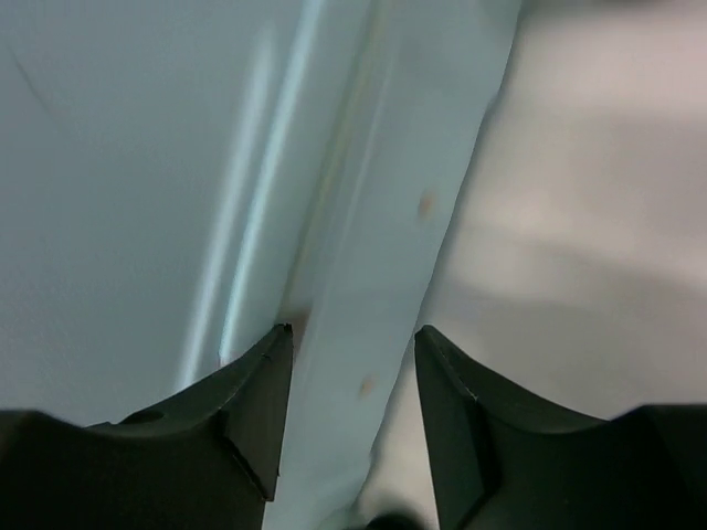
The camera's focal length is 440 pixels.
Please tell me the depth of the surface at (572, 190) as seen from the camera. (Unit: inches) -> 7.6in
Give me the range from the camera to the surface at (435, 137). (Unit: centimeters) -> 17.9cm
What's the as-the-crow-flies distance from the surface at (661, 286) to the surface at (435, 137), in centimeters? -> 10.7cm
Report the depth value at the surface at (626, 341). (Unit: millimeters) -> 177mm
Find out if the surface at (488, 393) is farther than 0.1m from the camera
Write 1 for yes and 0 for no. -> 0
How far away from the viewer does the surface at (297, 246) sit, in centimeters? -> 13.8cm
